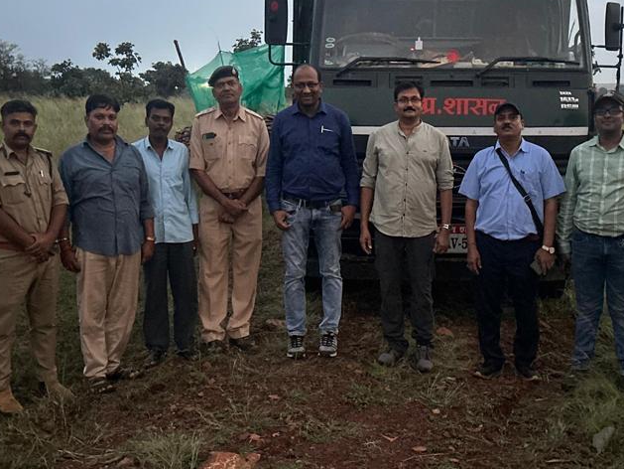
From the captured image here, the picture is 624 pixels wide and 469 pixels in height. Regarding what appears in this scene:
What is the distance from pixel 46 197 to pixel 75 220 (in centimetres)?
28

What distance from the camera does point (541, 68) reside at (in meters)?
5.86

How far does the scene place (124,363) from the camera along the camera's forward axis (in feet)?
18.1

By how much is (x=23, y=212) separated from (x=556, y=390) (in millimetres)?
3072

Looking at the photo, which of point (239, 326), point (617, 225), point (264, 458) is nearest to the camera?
point (264, 458)

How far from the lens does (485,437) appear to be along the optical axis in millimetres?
4159

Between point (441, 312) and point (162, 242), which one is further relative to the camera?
point (441, 312)

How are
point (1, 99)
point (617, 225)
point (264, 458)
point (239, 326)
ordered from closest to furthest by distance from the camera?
point (264, 458) < point (617, 225) < point (239, 326) < point (1, 99)

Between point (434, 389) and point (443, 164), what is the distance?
4.34 ft

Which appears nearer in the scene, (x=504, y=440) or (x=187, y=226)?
(x=504, y=440)

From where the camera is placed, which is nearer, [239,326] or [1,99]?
[239,326]

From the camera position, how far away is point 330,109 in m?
5.18

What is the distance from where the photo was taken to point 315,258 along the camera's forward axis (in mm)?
6137

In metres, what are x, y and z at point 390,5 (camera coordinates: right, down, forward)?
(0.57, -1.67, 6.24)

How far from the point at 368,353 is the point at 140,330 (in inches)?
71.0

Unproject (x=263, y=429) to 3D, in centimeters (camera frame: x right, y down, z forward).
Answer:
(-24, 96, 419)

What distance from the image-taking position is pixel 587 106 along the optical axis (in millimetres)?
5795

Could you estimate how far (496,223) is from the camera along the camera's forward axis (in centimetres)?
487

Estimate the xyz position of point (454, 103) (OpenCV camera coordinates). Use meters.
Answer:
(0.96, -0.88, 5.74)

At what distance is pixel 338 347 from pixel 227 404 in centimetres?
122

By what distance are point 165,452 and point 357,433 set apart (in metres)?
0.93

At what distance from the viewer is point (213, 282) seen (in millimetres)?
5411

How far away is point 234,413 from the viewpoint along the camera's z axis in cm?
437
